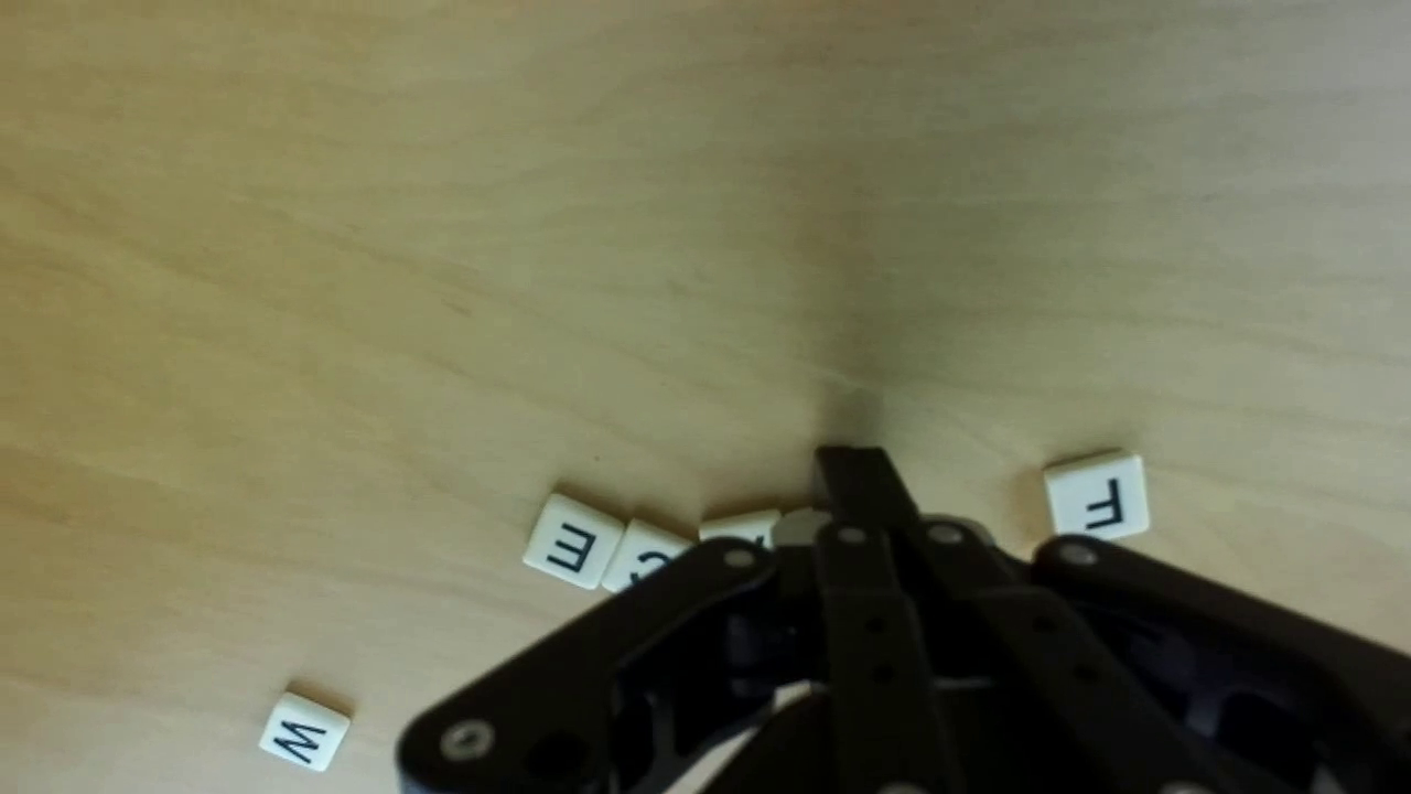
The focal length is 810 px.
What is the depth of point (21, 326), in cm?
17.0
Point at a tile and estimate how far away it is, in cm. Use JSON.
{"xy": [575, 536], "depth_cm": 17.9}
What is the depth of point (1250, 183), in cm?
14.6
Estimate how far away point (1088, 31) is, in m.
0.138
